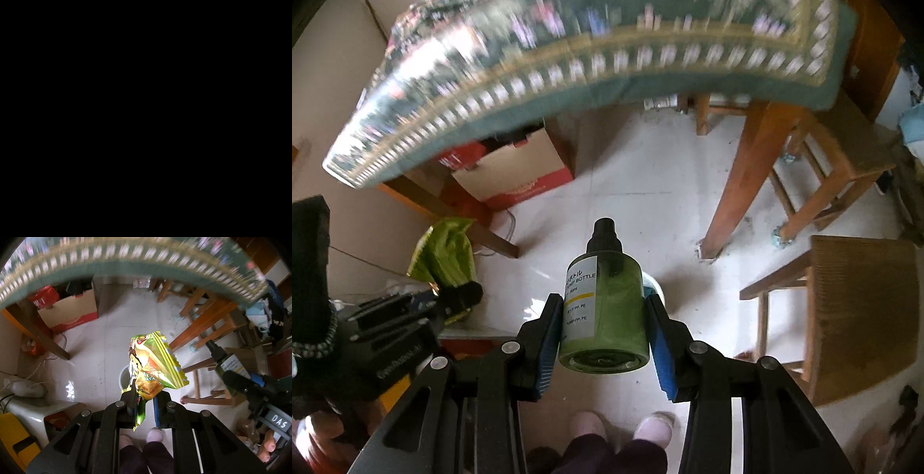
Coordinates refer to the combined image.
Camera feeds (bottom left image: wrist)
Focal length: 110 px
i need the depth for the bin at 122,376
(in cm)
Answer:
53.9 cm.
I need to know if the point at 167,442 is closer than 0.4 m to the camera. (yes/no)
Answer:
no
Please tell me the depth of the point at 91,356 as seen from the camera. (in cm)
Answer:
66.9 cm from the camera.
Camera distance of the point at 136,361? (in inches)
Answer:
Around 3.7 in.
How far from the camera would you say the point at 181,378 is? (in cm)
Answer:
Its depth is about 7.3 cm.
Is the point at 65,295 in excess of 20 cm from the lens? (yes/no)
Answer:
yes
